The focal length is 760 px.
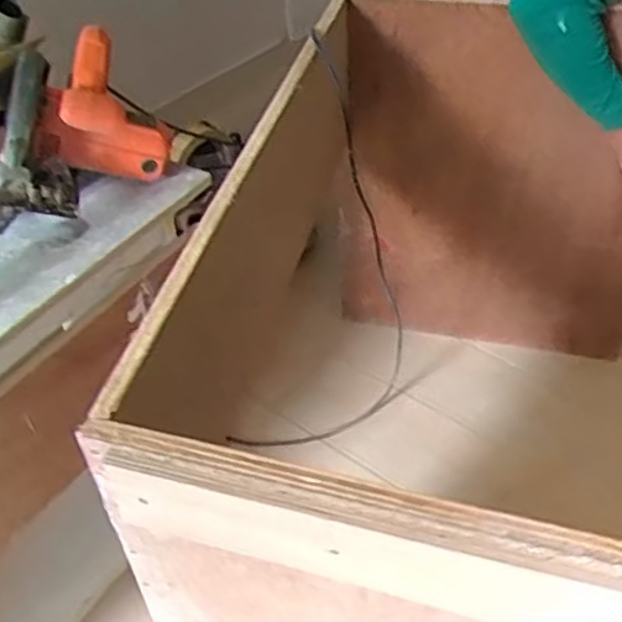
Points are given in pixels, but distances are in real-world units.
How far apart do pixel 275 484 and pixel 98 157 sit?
0.652 m

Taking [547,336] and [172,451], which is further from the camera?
[547,336]

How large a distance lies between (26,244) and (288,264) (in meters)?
0.565

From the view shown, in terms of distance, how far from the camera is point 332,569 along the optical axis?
1.911 feet

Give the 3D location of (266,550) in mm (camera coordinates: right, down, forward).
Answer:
(-35, 188, 596)

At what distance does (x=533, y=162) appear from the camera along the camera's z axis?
134.0cm

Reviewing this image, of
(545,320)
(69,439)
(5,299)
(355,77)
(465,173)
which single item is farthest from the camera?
(545,320)

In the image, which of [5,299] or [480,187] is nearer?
[5,299]

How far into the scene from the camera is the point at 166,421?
1466 mm

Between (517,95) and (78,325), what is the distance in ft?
2.632

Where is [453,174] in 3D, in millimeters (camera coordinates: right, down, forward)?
(259, -248, 1379)

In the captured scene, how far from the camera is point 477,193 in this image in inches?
55.04

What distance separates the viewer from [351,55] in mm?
1229

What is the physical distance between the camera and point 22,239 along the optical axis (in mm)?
1012

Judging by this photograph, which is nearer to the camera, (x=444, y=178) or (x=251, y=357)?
(x=444, y=178)

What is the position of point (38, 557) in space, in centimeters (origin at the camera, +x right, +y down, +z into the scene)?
(-43.4, 39.2, 121.1)

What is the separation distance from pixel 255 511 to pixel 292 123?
733mm

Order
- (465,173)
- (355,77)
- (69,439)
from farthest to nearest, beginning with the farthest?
(465,173) > (355,77) > (69,439)

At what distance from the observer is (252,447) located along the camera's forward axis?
152.0cm

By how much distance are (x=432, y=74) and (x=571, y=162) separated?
0.985ft

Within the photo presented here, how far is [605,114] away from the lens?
3.702 feet

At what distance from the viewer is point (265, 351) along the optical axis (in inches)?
62.13

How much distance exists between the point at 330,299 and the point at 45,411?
2.556 feet
